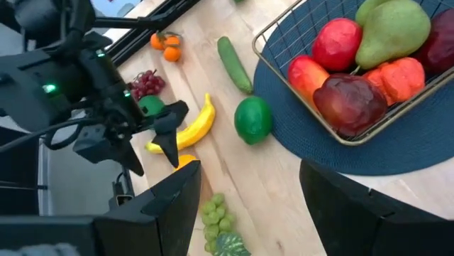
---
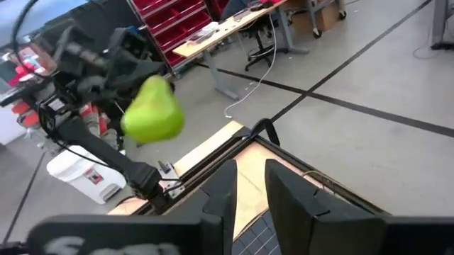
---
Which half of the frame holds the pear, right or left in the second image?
Left.
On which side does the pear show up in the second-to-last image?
Right.
